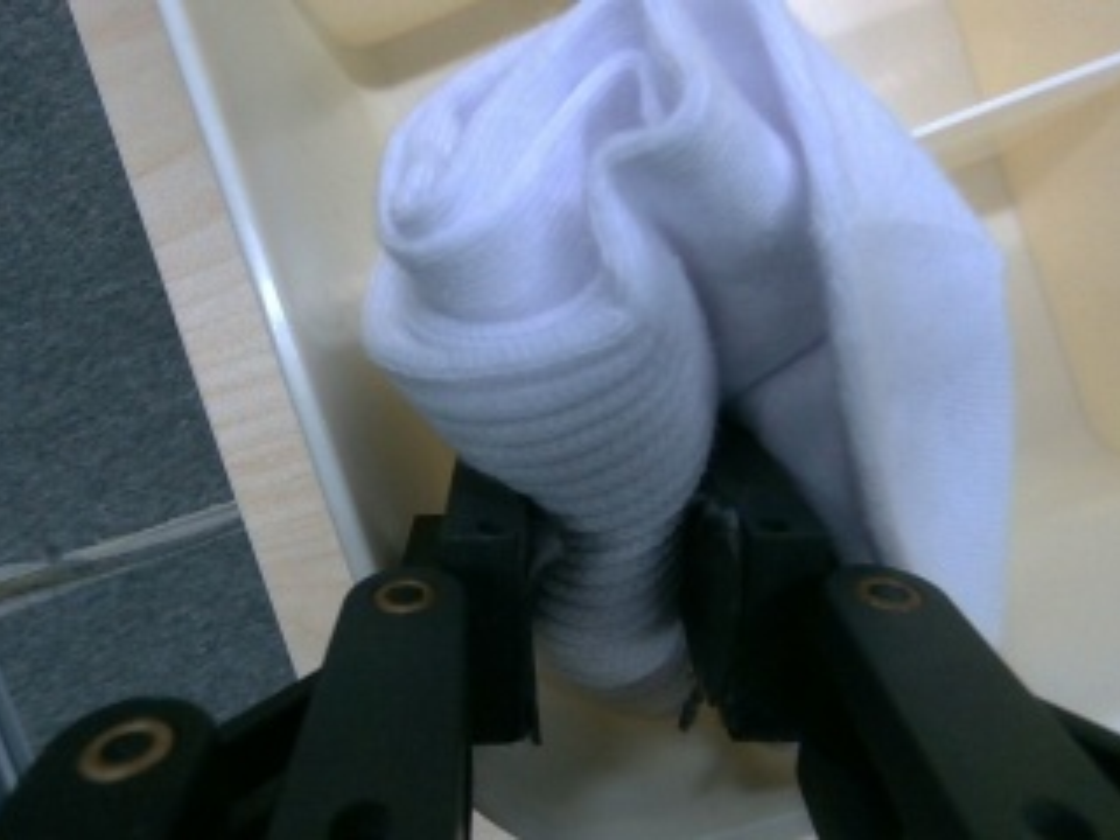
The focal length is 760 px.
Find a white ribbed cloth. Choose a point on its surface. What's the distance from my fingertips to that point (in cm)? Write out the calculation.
Where the fingertips would meet: pixel (603, 471), depth ≈ 11.4 cm
White ribbed cloth: pixel (684, 243), depth ≈ 8.2 cm
Ahead = object depth - fingertip depth = 8.2 - 11.4 = -3.2 cm
Right of the fingertips ≈ 0.6 cm
Down from the fingertips ≈ -2.7 cm
Distance = √(ahead² + right² + down²) = √((-3.2)² + 0.6² + (-2.7)²) = 4.2 cm
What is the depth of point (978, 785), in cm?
4.9
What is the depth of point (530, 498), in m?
0.086
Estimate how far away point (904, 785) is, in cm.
5.4
